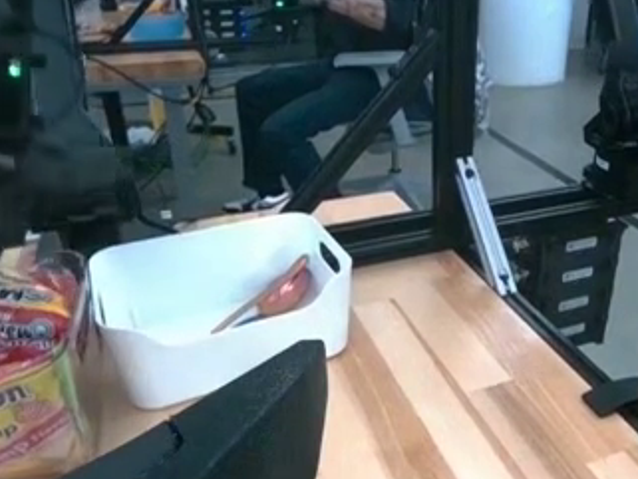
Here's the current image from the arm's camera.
Camera distance of the spot at column 265, row 303? Use cm. Answer in a sentence. The camera sees the spot at column 265, row 303 at a depth of 62.0 centimetres.
Is the spot at column 507, row 346 less than 30 centimetres away from where the picture was taken? (Y/N) N
If you measured from the camera, would the spot at column 519, row 460 or the spot at column 76, row 247 be closer? Answer in a sentence. The spot at column 519, row 460 and the spot at column 76, row 247 differ in depth, and the closer of them is the spot at column 519, row 460.
